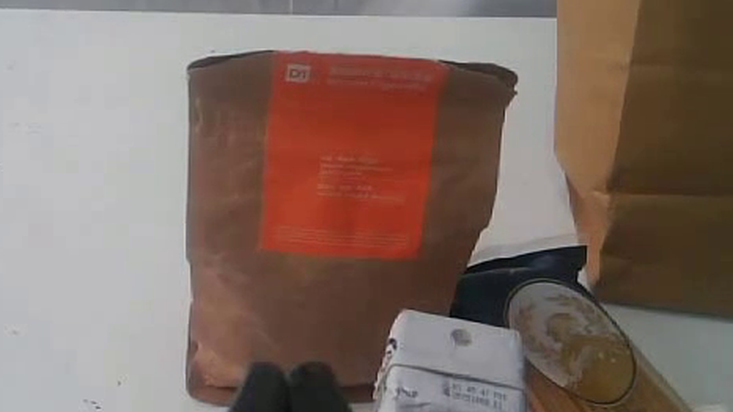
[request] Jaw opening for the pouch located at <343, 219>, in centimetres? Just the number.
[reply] 12.0
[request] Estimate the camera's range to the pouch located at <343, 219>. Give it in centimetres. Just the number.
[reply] 30.8
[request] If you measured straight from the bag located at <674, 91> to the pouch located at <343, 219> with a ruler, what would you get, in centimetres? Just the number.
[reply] 17.1
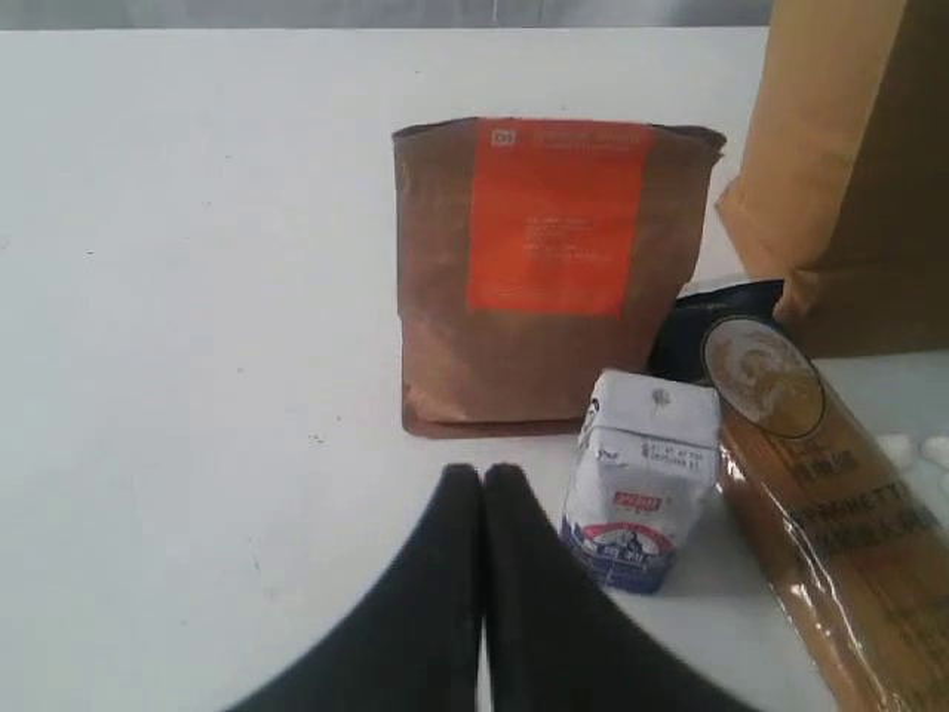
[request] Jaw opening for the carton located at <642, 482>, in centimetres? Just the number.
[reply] 4.8
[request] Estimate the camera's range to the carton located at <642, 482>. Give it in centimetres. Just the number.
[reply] 25.5
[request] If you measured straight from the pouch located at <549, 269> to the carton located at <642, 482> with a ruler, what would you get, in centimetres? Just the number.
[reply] 9.2
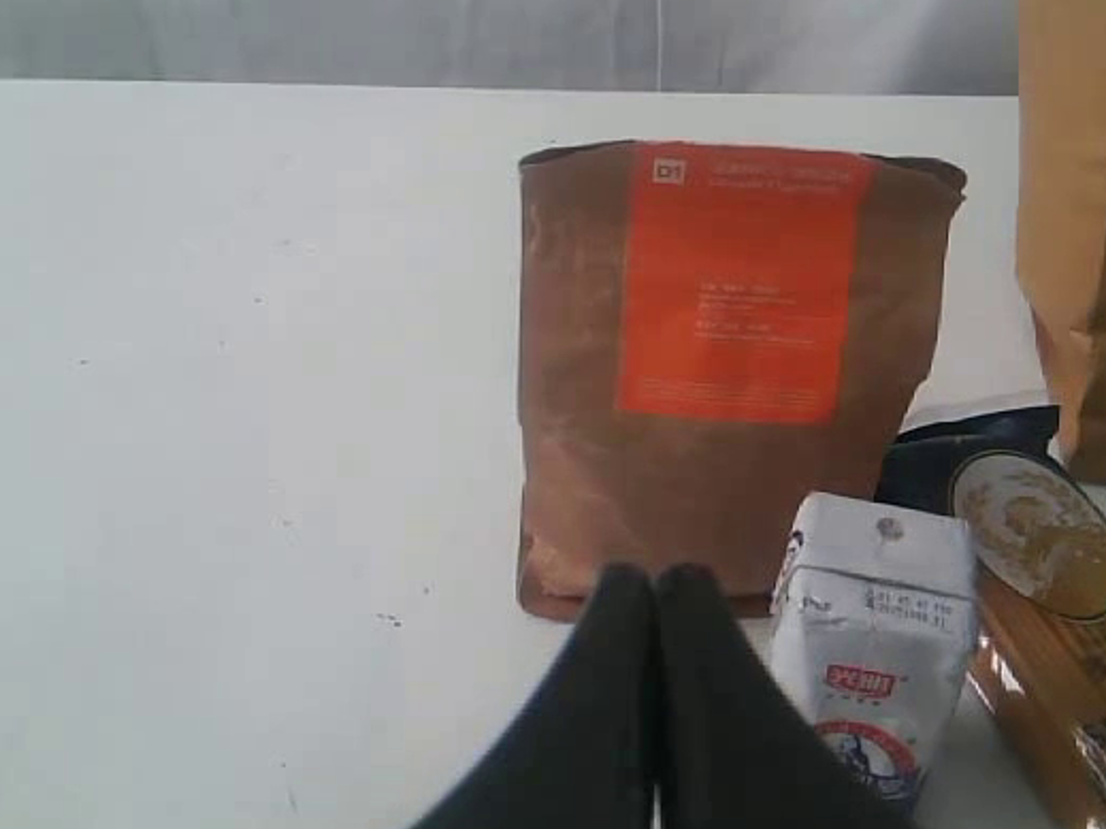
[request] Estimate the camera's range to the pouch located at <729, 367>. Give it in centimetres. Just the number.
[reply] 30.8
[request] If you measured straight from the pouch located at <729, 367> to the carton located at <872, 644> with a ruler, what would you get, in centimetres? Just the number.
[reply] 9.1
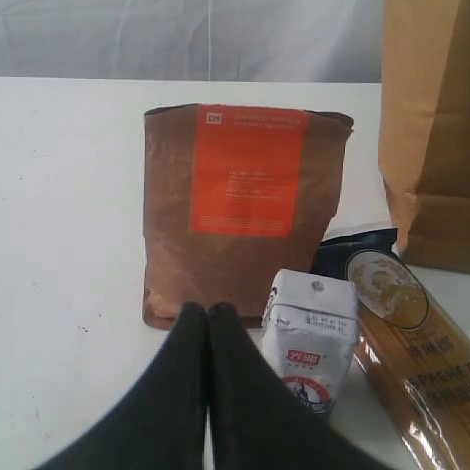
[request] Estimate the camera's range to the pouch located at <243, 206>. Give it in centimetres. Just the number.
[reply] 30.7
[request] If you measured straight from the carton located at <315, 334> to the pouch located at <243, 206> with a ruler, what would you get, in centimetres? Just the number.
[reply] 9.2
